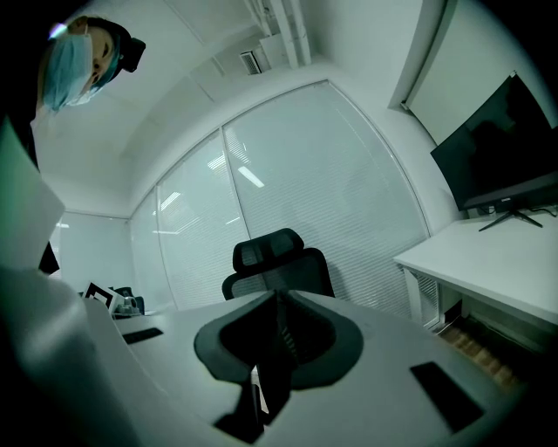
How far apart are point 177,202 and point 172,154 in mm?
840

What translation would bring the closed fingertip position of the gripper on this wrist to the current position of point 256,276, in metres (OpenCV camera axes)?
(-0.111, 0.218, 0.541)

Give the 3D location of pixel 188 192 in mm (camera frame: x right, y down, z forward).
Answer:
(-961, -332, 1213)

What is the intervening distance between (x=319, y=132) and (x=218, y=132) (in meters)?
1.070

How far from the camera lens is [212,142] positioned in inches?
47.40

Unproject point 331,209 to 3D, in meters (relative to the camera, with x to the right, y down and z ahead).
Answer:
(0.343, -0.091, 0.830)

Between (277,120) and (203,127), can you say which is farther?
(203,127)

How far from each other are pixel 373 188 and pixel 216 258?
51.53 inches

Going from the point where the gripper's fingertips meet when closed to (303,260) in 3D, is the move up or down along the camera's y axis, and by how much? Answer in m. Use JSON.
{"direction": "down", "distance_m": 0.151}

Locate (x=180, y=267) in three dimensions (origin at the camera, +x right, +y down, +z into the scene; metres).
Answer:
(-1.048, 0.460, 1.155)

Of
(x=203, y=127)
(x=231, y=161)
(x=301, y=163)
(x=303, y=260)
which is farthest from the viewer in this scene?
(x=203, y=127)

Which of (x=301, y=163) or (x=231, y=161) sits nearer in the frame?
(x=301, y=163)

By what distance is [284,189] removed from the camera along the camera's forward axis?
93.0cm

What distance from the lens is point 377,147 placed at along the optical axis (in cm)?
77.4

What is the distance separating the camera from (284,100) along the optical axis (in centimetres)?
102.6

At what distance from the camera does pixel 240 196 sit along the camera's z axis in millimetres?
1023

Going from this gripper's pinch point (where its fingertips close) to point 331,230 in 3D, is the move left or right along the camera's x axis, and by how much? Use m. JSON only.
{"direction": "right", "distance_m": 0.345}

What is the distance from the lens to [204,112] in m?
1.326

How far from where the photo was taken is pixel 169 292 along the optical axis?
1192 mm

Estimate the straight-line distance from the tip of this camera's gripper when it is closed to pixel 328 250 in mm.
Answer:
783

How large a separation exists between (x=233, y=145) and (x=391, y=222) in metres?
1.445

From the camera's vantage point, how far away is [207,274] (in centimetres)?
104.2

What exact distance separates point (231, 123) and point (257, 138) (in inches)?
18.16

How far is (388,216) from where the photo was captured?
723 millimetres

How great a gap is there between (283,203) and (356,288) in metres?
0.754

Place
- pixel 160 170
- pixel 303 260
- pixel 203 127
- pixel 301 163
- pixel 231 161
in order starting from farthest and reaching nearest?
pixel 160 170, pixel 203 127, pixel 231 161, pixel 301 163, pixel 303 260

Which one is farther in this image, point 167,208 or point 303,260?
point 167,208
